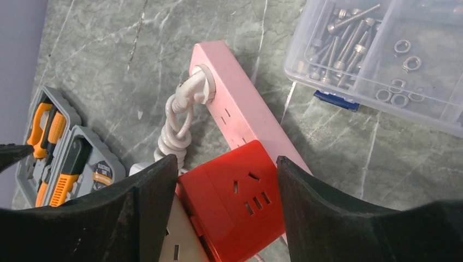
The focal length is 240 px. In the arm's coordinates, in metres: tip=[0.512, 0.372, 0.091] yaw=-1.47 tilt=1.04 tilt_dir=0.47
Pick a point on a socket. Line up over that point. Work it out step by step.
Socket: at (246, 122)
Where the gripper would land: (226, 159)
Error right in the image: about -0.001 m
Error up in the image: about 0.025 m
Image right, in the arm's axes = (cos(yaw), sin(yaw)) = (cos(-1.47), sin(-1.47)) = (0.101, -0.995)
Image up, in the arm's axes = (-sin(yaw), cos(yaw)) = (0.995, 0.101)
Move = error right * image right + error up * image up = -0.001 * (0.101, -0.995) + 0.025 * (0.995, 0.101) = (0.025, 0.004) m
Goal = tip + move = (0.512, 0.372) + (0.025, 0.004) = (0.537, 0.376) m
Length of the move = sqrt(0.025^2 + 0.004^2) = 0.025 m
Lined up to begin with (within 0.02 m)? 0.025 >= 0.02, so no
